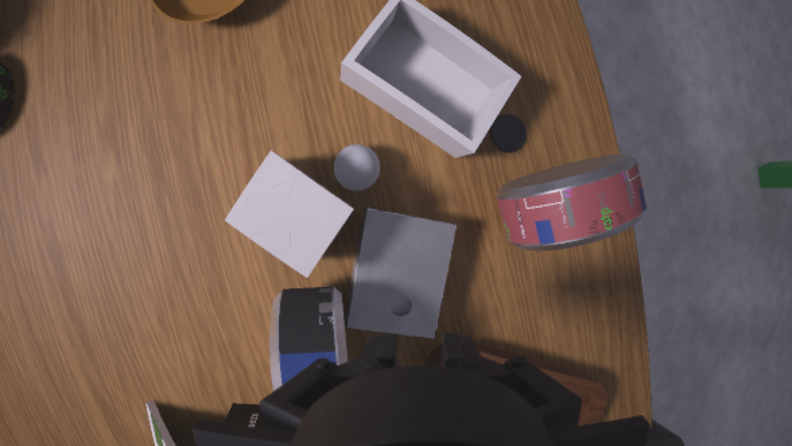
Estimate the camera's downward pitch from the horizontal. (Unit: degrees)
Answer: 81
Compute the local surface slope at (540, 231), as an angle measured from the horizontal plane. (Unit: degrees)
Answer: 57
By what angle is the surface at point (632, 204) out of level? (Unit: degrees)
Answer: 17
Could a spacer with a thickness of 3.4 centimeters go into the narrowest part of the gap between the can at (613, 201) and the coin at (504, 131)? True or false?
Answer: False
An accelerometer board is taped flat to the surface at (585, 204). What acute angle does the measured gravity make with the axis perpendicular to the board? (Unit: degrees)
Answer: 22
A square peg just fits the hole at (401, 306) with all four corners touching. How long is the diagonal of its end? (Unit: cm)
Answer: 1.2
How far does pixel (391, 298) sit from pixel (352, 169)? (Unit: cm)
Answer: 7.5
